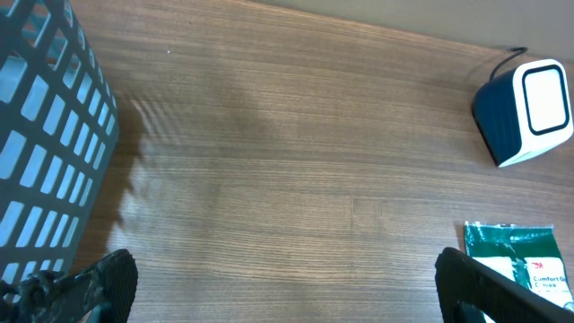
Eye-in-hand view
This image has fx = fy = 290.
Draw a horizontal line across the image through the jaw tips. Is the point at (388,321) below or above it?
In the image, the point at (388,321) is below the jaw tips.

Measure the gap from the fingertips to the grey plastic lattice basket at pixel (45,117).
The grey plastic lattice basket is 0.208 meters away.

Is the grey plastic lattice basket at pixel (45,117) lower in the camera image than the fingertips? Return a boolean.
False.

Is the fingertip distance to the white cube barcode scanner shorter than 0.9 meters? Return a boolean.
True

